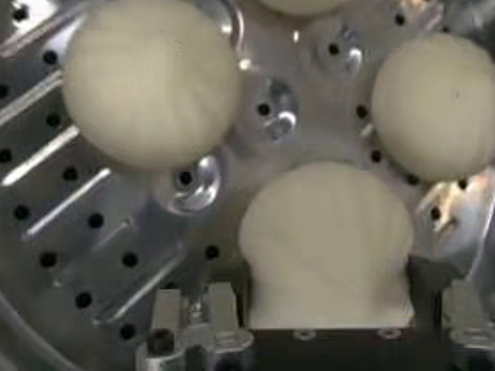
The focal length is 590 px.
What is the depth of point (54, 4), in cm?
26.5
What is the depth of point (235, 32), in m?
0.289
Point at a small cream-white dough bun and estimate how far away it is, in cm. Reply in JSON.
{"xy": [153, 86], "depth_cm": 22.0}
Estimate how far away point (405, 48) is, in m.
0.289
